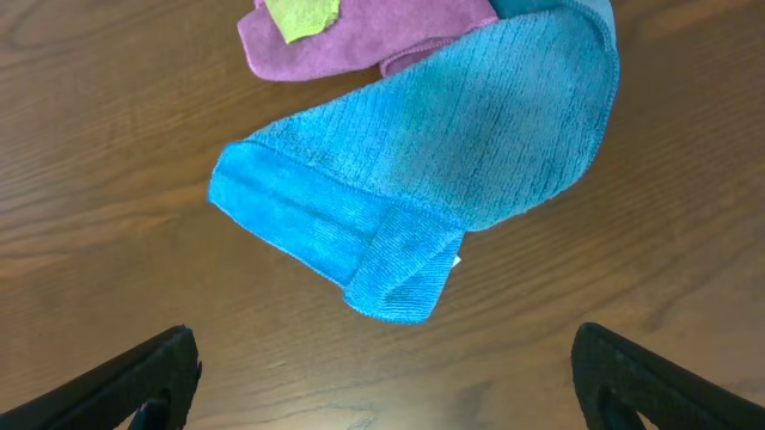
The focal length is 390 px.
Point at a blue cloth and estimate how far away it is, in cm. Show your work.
Position in the image: (391, 171)
Opposite edges: (284, 250), (612, 102)
Apparent size = √((612 - 284)² + (250 - 102)²) = 360 px
True size ≈ 24.0 cm
Distance from the camera = focal length × true size / apparent size = 390 × 24.0 / 360 = 26.0 cm
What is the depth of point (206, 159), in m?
0.313
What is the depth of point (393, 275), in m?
0.237
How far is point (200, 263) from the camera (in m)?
0.296
